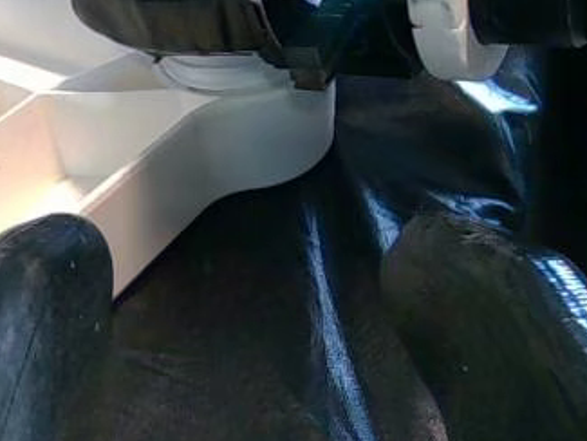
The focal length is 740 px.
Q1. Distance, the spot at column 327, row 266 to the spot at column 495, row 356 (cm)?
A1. Approx. 11.0 centimetres.

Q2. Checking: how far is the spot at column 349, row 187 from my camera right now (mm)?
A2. Approx. 209 millimetres.

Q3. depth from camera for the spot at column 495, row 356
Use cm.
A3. Approx. 7.8 centimetres.

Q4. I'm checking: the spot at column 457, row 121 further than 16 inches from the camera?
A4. No.

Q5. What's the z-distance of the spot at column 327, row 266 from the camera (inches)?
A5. Approx. 7.4 inches.

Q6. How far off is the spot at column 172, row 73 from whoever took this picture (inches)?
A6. Approx. 7.5 inches.

